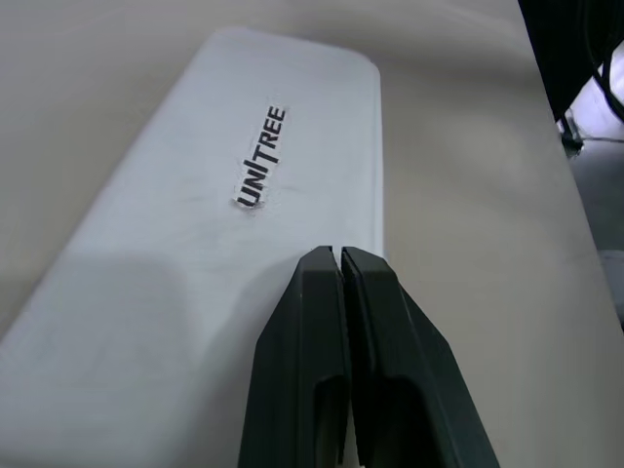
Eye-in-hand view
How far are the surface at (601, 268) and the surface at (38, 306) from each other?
8.5 in

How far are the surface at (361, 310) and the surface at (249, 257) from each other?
1.7 in

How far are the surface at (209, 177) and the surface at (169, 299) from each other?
1.6 in

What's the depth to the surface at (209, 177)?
4.6 in

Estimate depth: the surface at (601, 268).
6.9 in

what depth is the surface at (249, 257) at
4.0 in

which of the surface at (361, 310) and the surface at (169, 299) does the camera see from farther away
the surface at (169, 299)

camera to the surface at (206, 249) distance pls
4.0 in

